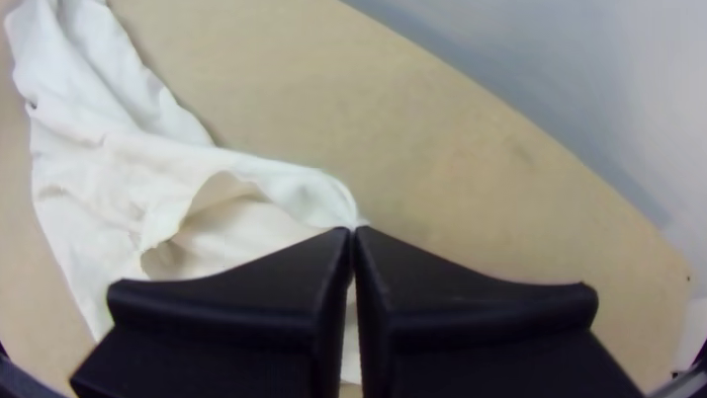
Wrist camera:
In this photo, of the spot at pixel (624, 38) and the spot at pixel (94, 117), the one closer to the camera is the spot at pixel (94, 117).
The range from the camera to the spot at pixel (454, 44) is 42.4 cm.
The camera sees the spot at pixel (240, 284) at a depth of 5.3 cm.
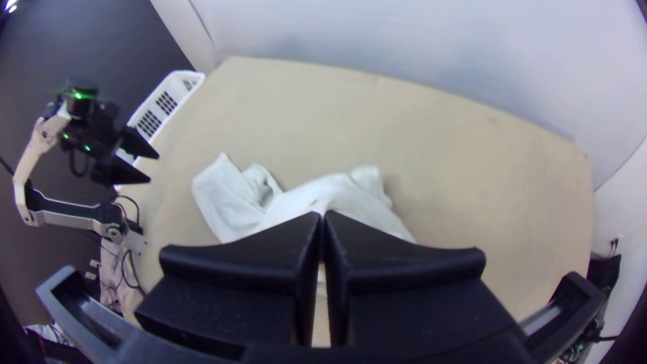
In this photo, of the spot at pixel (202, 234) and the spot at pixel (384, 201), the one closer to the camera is the spot at pixel (384, 201).
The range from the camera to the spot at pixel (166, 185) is 51.2 cm.
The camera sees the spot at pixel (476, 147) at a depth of 36.7 cm.
